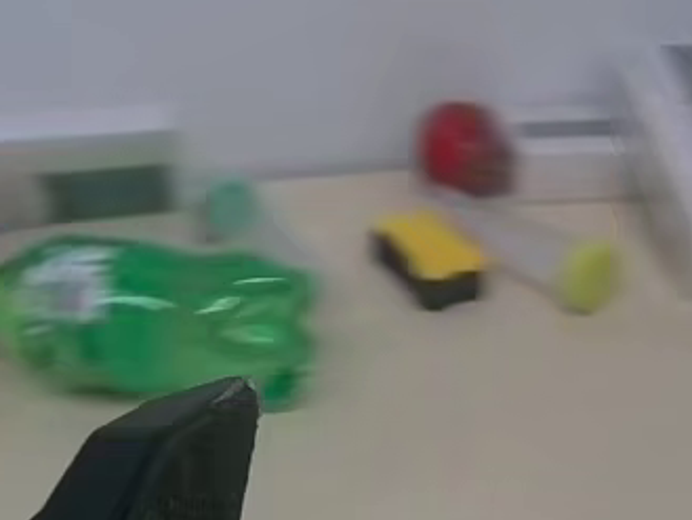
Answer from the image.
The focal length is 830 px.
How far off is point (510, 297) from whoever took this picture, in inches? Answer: 16.0 inches from the camera.
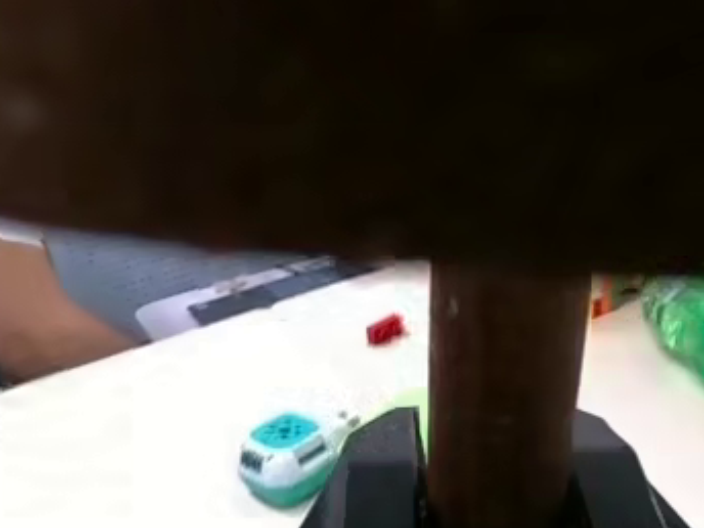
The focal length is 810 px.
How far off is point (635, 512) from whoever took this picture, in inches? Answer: 2.7 inches from the camera.
